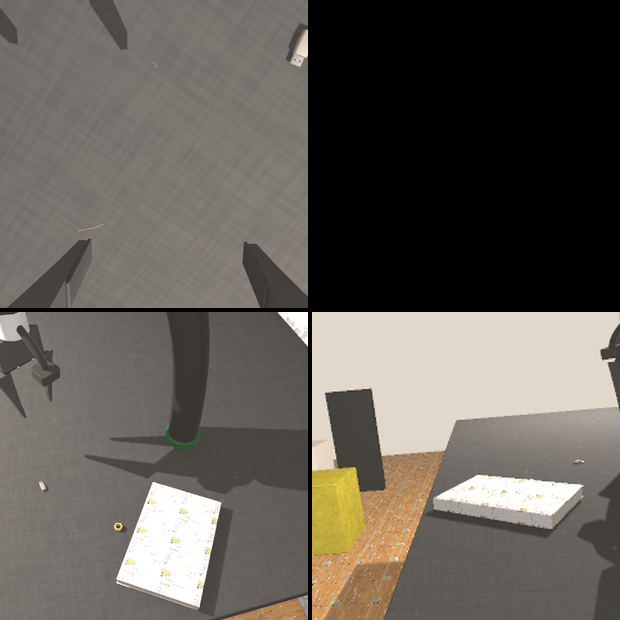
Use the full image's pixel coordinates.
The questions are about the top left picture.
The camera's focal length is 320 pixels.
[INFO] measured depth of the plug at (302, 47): 22.2 centimetres
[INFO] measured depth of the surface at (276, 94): 23.6 centimetres
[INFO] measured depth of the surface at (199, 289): 27.6 centimetres
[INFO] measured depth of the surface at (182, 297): 27.9 centimetres
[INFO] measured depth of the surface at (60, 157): 26.3 centimetres
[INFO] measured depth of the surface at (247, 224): 25.9 centimetres
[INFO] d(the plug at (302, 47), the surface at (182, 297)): 22.1 centimetres
